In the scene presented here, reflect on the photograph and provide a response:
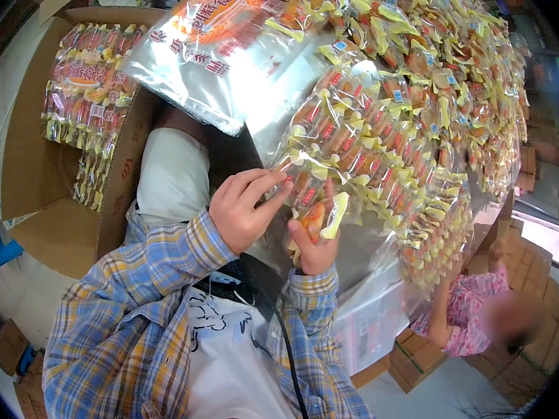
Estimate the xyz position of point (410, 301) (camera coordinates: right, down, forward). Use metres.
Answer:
(0.491, 0.340, 0.638)

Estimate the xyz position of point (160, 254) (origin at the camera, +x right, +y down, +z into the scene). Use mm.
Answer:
(-165, 63, 262)

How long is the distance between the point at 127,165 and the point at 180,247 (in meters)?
0.238

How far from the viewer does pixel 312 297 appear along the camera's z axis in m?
0.321

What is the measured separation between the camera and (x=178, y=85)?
0.270 meters

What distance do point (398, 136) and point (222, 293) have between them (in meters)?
0.442

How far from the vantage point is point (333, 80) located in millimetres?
280

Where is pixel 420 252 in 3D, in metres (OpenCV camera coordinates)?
(0.364, 0.111, 0.459)

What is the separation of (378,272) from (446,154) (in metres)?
0.395

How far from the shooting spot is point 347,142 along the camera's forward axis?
1.031 feet

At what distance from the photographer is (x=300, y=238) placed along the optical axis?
0.948 ft

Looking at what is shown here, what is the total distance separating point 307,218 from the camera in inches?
11.34

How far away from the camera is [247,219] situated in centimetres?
25.8

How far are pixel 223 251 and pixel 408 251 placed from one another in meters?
0.449

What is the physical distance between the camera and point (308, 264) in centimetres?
29.8

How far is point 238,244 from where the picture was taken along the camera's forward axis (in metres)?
0.274
